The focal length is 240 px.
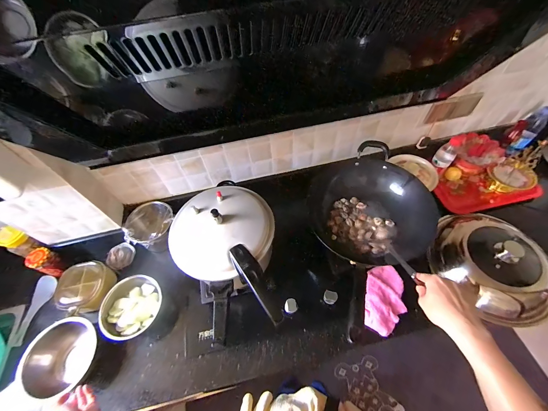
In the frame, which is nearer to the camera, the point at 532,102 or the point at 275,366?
the point at 275,366

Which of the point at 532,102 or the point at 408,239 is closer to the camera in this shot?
the point at 408,239

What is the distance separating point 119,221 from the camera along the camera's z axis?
85.1 centimetres

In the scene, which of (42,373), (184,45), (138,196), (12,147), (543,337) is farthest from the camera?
(543,337)

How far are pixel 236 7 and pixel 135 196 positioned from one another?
686mm

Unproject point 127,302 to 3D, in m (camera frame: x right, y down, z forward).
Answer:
(-0.451, 0.299, 0.753)

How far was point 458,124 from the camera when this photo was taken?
0.926 meters

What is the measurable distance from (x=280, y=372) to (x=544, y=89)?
1329mm

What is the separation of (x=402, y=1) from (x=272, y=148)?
46.8cm

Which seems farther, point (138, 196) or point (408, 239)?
point (138, 196)

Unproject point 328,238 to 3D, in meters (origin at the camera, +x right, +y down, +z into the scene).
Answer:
(0.178, 0.109, 0.804)

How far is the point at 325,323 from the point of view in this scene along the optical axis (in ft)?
2.333

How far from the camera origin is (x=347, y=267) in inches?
28.94

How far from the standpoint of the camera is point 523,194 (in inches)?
35.53

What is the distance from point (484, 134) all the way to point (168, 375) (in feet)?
4.443

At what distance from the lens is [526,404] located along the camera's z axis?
0.305 metres

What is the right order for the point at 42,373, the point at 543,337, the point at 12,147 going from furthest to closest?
the point at 543,337 → the point at 42,373 → the point at 12,147

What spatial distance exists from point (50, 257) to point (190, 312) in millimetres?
494

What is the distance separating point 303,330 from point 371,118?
0.696 metres

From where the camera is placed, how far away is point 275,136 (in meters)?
0.775

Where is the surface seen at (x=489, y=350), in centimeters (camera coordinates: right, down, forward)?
(30.0, 20.2, 34.0)

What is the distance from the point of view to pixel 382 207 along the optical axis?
0.786 m

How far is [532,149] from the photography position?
831mm
